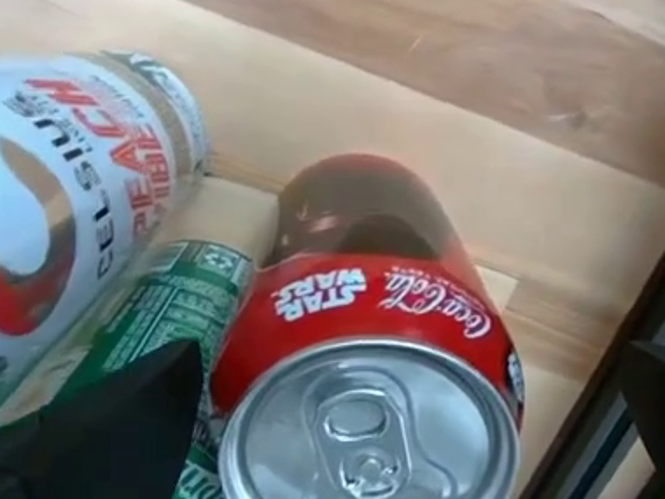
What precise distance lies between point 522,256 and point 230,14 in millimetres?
138

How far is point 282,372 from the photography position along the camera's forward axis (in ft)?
0.325

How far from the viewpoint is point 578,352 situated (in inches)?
9.31

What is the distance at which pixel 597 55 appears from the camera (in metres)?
0.192

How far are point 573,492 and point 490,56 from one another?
0.190 metres

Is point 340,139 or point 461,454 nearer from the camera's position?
point 461,454

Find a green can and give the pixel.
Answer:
(153,344)

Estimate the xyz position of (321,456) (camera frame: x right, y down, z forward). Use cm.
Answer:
(-0.2, 3.9, 10.6)

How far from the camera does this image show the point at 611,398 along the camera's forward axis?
0.751ft

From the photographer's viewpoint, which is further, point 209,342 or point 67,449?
point 209,342

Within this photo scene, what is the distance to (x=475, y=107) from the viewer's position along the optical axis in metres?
0.200

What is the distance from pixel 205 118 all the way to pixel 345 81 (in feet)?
0.166

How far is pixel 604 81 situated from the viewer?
19.5 centimetres

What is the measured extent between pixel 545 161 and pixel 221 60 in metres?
0.121

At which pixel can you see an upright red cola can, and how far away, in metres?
(371, 414), 0.103 metres

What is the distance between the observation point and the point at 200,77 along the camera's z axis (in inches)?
7.80

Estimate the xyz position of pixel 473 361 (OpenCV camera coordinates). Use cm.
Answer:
(2.6, 2.1, 10.2)

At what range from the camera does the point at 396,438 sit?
105mm

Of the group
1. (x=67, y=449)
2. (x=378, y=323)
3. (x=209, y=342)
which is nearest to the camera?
(x=67, y=449)
